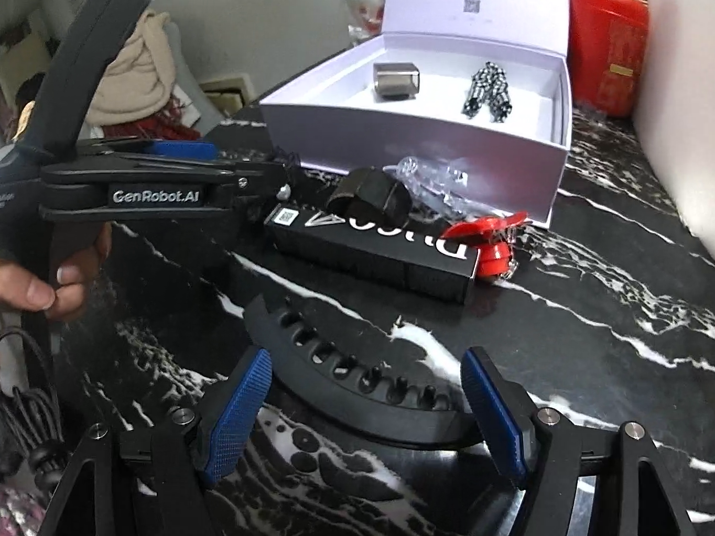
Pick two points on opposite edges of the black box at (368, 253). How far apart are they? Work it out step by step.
Physical span ≈ 3.0 cm
Opposite edges: (363, 278), (376, 225)
Apparent span = √((376 − 363)² + (278 − 225)²) = 55 px
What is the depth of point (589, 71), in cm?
24.3
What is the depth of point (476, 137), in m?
0.163
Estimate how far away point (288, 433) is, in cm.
12.9
